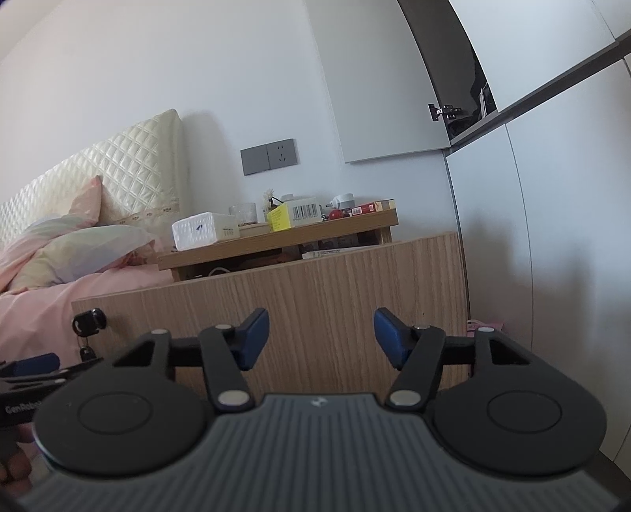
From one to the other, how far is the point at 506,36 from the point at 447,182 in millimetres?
549

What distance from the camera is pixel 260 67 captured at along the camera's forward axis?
877mm

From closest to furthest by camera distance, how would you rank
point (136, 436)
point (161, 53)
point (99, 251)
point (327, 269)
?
1. point (136, 436)
2. point (327, 269)
3. point (99, 251)
4. point (161, 53)

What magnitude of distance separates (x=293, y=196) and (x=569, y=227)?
0.729 metres

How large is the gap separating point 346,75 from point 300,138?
10.49 inches

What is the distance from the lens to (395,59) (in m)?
0.835

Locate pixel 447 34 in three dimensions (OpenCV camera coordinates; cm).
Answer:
(47.3, -78.0, 80.6)

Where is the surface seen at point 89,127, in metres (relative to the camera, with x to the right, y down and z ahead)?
(-0.987, -0.499, 0.890)

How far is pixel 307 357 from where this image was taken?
9.06 inches

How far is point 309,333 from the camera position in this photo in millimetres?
228

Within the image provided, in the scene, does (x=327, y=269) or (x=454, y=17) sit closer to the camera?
(x=327, y=269)

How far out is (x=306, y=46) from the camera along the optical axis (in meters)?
0.866

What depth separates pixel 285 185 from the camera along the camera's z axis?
90.3cm

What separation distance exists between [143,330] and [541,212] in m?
0.667

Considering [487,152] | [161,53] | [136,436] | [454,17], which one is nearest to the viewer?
[136,436]

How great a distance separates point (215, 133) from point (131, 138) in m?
0.299

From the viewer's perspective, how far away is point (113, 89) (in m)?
0.881

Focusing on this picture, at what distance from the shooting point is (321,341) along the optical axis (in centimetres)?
22.8

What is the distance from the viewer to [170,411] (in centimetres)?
4.6

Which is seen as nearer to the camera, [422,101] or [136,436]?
[136,436]

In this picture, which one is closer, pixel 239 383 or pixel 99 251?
pixel 239 383

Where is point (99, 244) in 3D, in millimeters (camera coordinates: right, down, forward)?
(-485, 2, 514)

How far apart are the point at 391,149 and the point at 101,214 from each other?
38.10 inches
